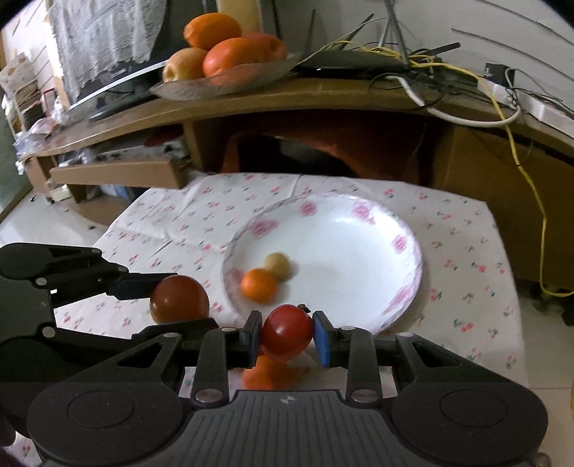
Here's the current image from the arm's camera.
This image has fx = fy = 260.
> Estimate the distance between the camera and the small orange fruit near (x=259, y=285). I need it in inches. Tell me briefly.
Approximately 8.7 inches.
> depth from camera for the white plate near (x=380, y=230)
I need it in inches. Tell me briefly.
Depth: 10.4 inches.
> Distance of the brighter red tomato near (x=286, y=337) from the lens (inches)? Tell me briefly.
Its depth is about 5.0 inches.
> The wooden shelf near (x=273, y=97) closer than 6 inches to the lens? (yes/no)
No.
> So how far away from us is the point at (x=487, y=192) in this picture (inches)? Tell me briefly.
The camera is 11.8 inches from the point at (x=487, y=192).
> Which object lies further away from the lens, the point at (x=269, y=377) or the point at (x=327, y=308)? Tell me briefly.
The point at (x=327, y=308).
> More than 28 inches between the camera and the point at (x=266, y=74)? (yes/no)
No.
